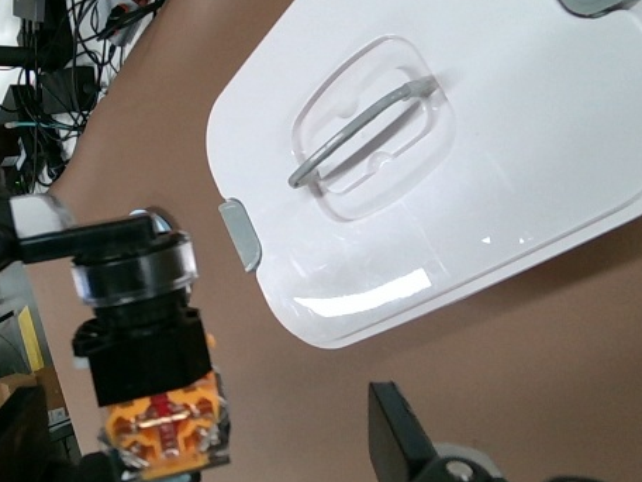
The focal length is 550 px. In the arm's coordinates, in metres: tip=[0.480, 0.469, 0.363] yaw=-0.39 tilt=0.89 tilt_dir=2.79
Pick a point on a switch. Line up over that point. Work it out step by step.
Switch: pixel (151, 368)
Where the gripper would land: (208, 393)
Gap right in the picture ~ -0.005 m
Gap up in the picture ~ 0.012 m
Picture right, in the arm's axes = (cos(yaw), sin(yaw)) = (cos(-0.39), sin(-0.39)) = (0.925, -0.380)
Picture up, in the arm's axes = (-sin(yaw), cos(yaw)) = (0.380, 0.925)
Move = gap right * picture right + gap up * picture up = -0.005 * (0.925, -0.380) + 0.012 * (0.380, 0.925) = (0.000, 0.013) m
Target = tip + move = (0.480, 0.469) + (0.000, 0.013) = (0.480, 0.482) m
Length of the move = sqrt(0.000**2 + 0.013**2) = 0.013 m
Lined up before the move (within 0.02 m)? 0.013 < 0.02, so yes
